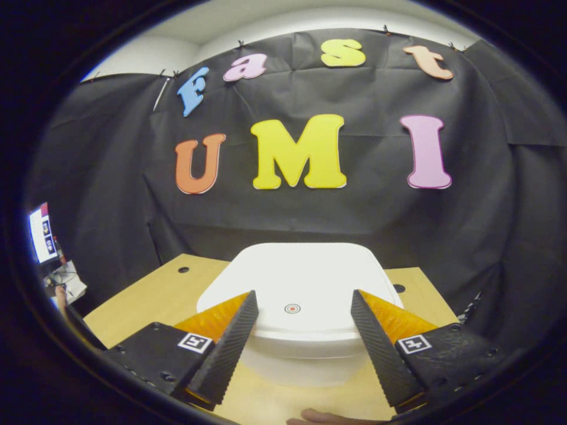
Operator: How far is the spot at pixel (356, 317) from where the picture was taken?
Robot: 122 mm
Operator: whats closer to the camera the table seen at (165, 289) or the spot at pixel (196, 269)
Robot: the table seen at (165, 289)
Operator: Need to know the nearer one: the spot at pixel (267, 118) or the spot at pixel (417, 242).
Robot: the spot at pixel (417, 242)
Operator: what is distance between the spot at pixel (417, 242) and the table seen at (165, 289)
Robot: 997 mm
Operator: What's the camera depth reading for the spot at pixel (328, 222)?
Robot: 651 mm
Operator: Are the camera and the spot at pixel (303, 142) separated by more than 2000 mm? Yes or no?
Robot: no
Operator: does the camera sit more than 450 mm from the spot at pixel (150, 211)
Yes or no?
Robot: yes
